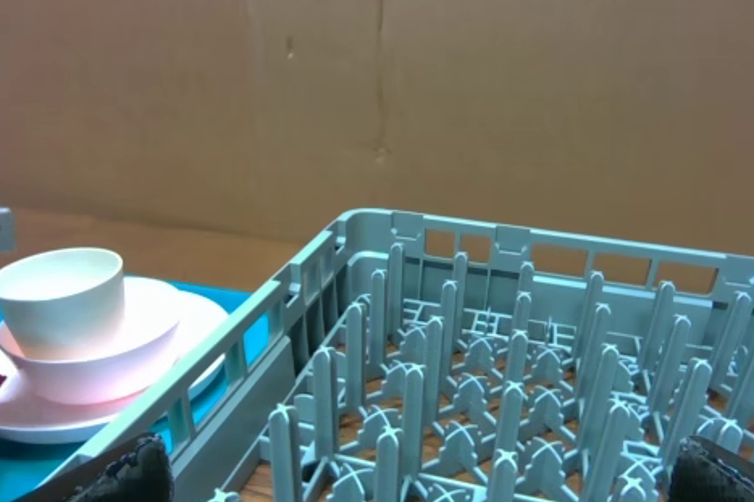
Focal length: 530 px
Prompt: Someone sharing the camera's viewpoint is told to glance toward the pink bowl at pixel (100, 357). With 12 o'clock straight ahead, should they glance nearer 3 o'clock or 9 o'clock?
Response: 9 o'clock

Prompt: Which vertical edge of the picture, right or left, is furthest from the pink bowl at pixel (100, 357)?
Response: right

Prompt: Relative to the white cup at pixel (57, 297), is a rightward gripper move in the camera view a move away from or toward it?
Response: away from

